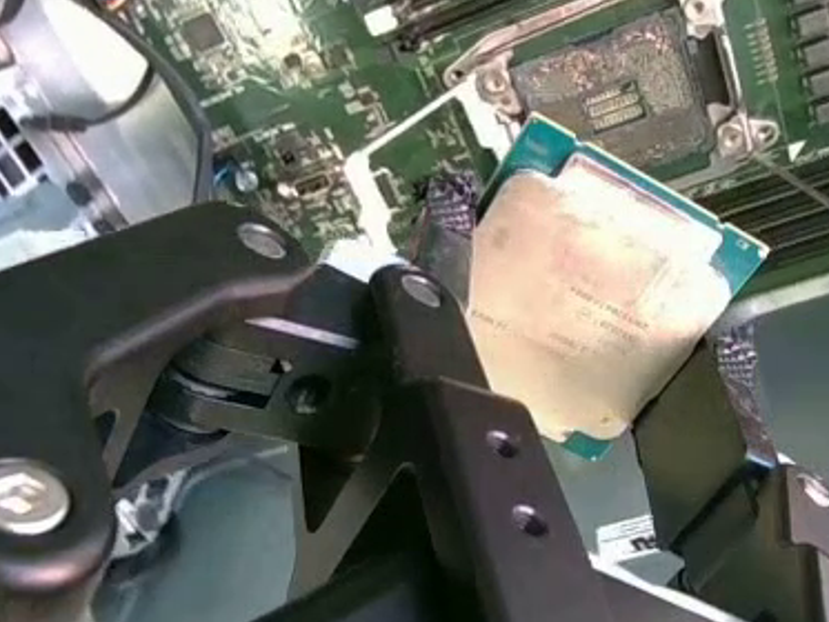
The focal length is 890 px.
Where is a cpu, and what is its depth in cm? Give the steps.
Position in the image: (603, 285)
Edge pixels: (472, 234), (686, 357)
Size in pixels = √((686 - 472)² + (357 - 234)²) = 247 px
Real size ≈ 4.2 cm
Depth = focal length · real size / size in pixels = 890 · 4.2 / 247 = 15.1 cm
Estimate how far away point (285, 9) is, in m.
0.29
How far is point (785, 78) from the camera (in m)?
0.30
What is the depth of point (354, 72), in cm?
30.1
